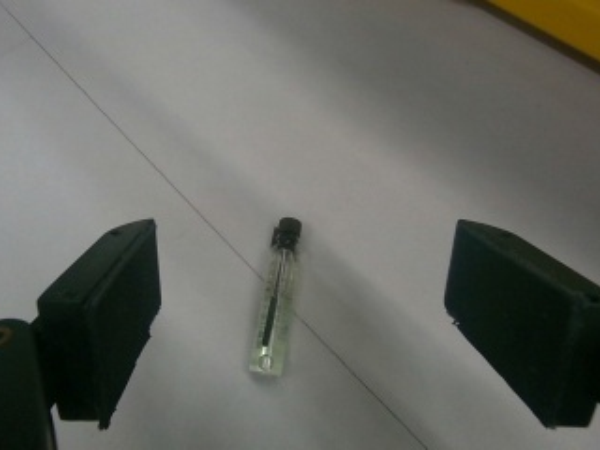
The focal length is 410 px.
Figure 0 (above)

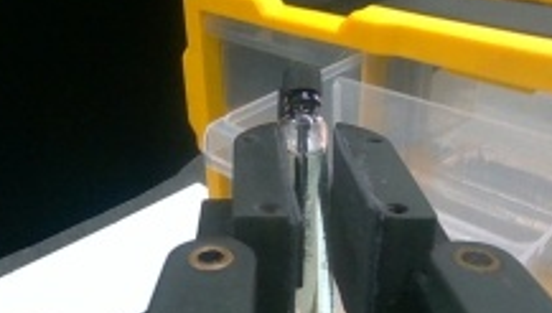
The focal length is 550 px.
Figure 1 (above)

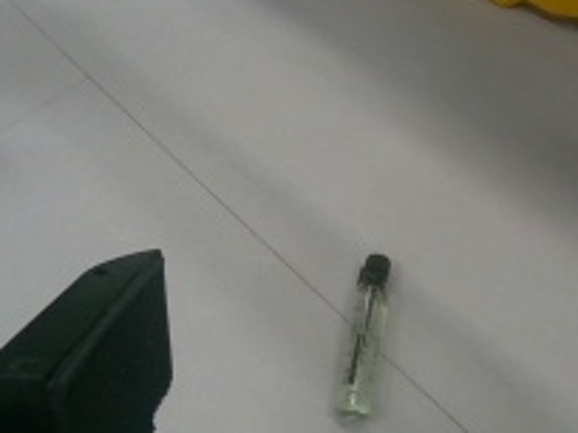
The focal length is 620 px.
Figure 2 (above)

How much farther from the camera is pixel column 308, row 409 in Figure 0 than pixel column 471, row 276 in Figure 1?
5.5 centimetres
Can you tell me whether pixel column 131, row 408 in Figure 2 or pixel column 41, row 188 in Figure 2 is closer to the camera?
pixel column 131, row 408 in Figure 2
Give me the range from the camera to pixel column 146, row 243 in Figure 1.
~61.1 centimetres
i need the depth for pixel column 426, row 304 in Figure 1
~7.5 centimetres
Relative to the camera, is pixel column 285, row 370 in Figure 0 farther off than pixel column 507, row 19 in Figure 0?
no
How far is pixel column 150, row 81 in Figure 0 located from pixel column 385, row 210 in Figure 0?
~11.5 centimetres
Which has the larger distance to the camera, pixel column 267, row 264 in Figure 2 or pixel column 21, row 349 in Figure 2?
pixel column 267, row 264 in Figure 2
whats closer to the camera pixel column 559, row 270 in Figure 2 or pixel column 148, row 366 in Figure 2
pixel column 148, row 366 in Figure 2
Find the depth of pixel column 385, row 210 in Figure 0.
~15.1 centimetres
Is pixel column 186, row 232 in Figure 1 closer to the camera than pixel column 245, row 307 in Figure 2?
no
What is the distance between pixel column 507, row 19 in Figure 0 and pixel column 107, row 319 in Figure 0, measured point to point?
~20.6 centimetres
